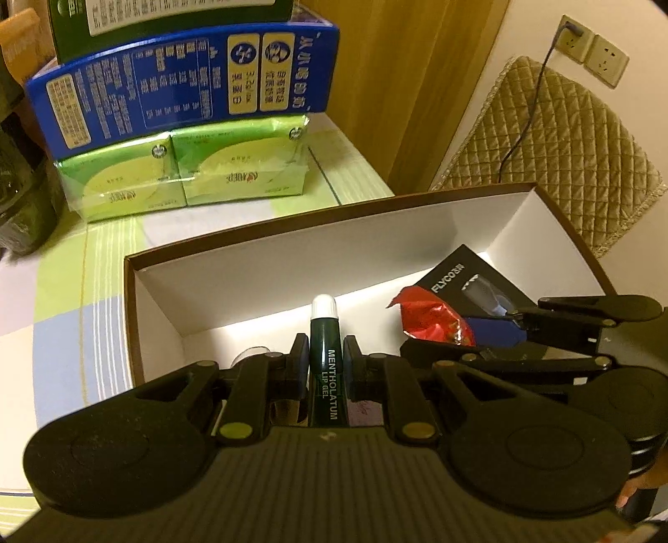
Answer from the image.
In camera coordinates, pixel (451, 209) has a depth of 227 mm.
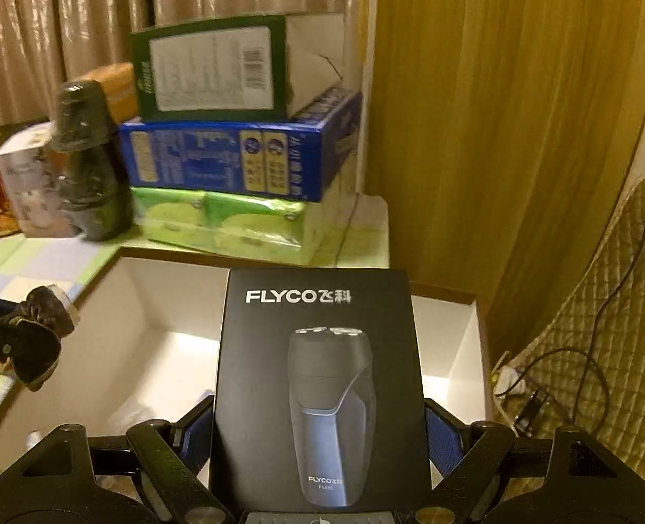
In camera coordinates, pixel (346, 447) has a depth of 107 mm.
